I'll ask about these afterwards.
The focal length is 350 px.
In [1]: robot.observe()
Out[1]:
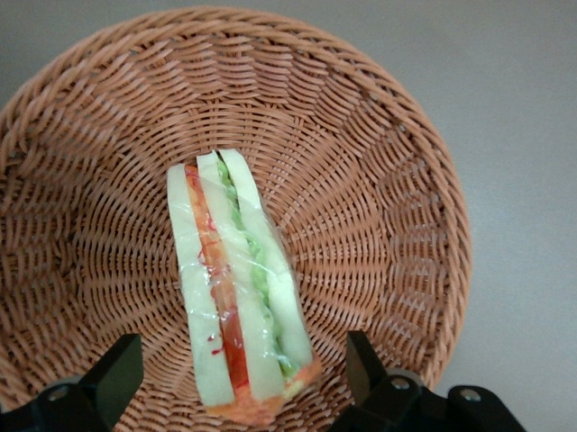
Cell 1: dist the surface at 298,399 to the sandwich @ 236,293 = 0.134 m
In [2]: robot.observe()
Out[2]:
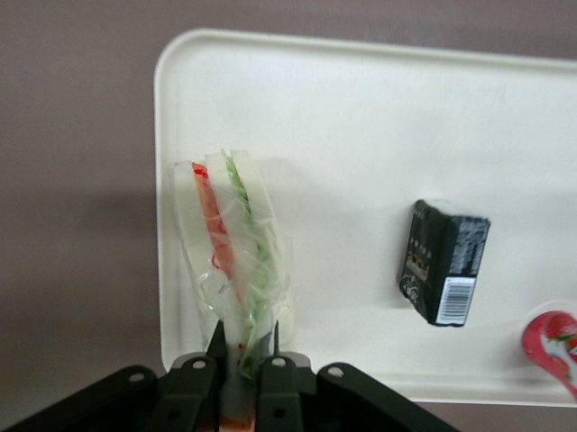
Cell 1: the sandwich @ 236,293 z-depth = 0.159 m
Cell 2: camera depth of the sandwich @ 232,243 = 0.152 m
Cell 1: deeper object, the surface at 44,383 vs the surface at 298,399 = the surface at 298,399
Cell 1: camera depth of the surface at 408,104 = 0.197 m
